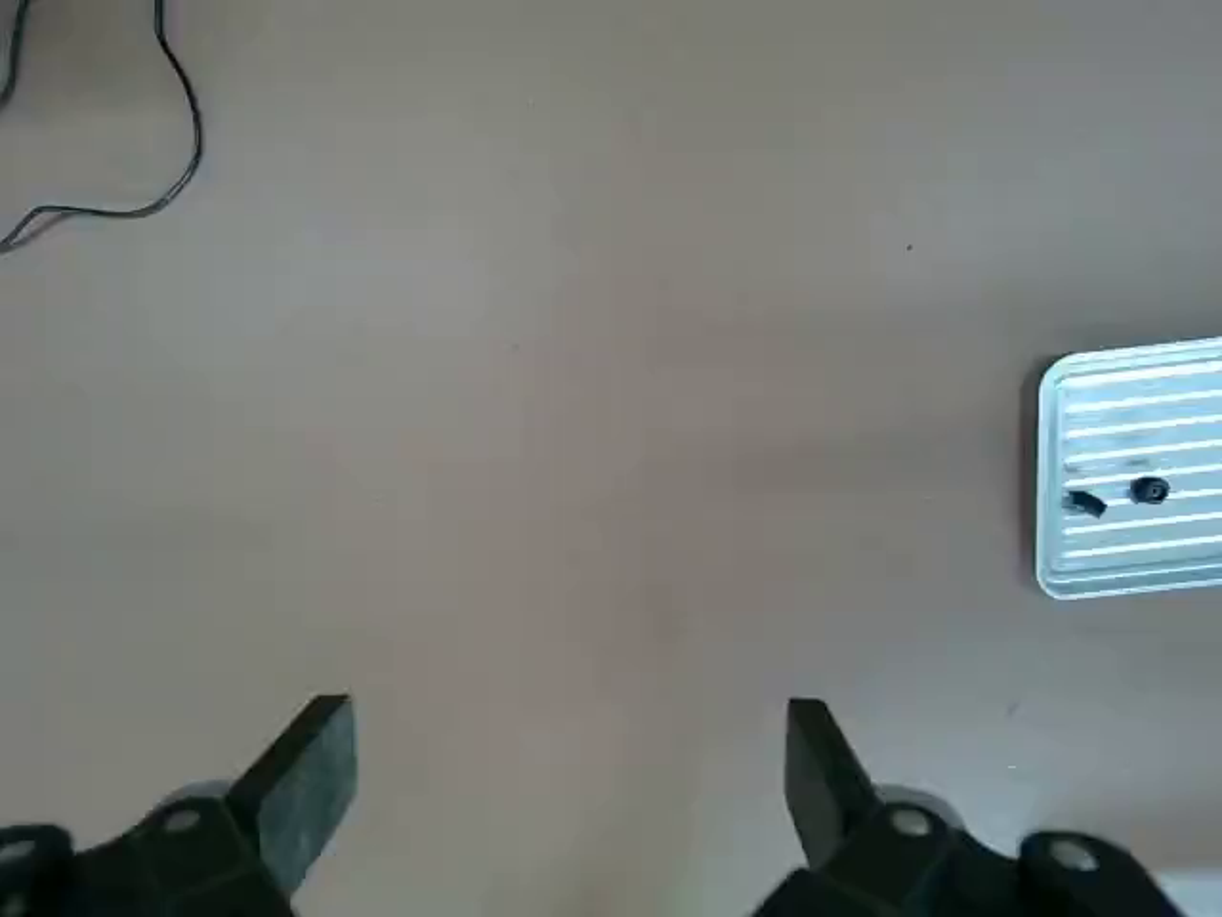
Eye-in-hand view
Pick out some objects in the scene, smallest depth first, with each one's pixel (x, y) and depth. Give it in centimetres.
light blue tray: [1110, 419]; 57.1 cm
small black part: [1150, 490]; 57.6 cm
small black part: [1085, 501]; 58.0 cm

